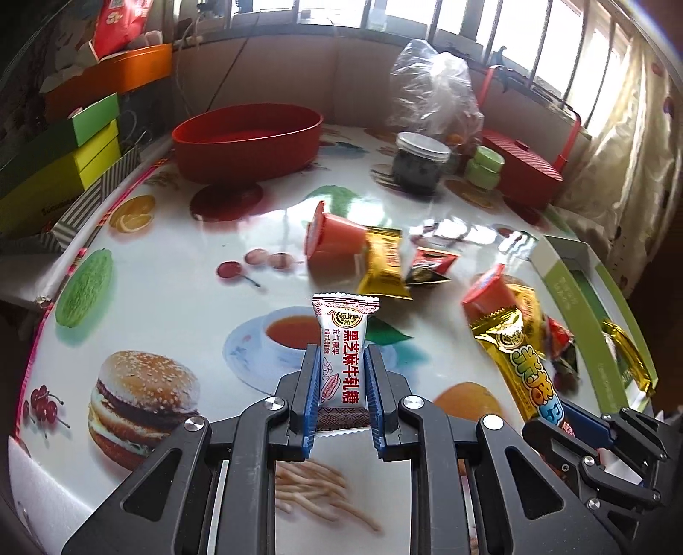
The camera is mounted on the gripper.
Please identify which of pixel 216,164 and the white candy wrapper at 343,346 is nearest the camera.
the white candy wrapper at 343,346
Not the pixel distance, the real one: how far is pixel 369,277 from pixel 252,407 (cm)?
12.9 cm
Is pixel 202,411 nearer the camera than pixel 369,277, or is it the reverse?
pixel 202,411
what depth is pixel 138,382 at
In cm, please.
12.7 cm
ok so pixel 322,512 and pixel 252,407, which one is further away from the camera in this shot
pixel 322,512
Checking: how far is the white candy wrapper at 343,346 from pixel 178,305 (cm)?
13.3 cm
